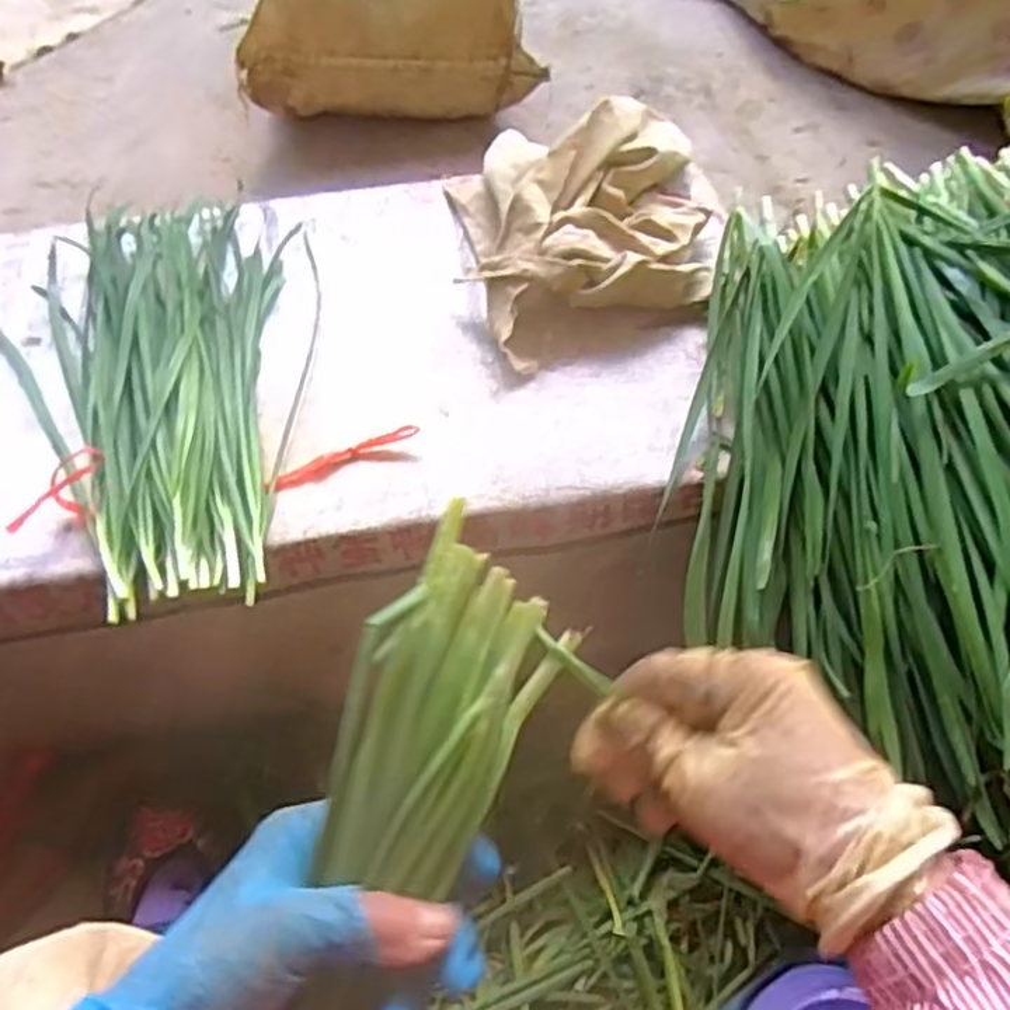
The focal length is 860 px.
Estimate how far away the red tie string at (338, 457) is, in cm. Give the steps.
Edge pixels: (274, 487), (417, 427)
Actual span ≈ 9.8 cm
Span in pixels = sqrt((417 - 274)^2 + (487 - 427)^2) = 155 px
Depth = focal length * actual span / span in pixels = 860 * 9.8 / 155 = 54.4 cm
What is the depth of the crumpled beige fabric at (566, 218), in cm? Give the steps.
Edge pixels: (457, 279), (705, 176)
Actual span ≈ 19.6 cm
Span in pixels = sqrt((705 - 457)^2 + (279 - 176)^2) = 269 px
Depth = focal length * actual span / span in pixels = 860 * 19.6 / 269 = 62.7 cm
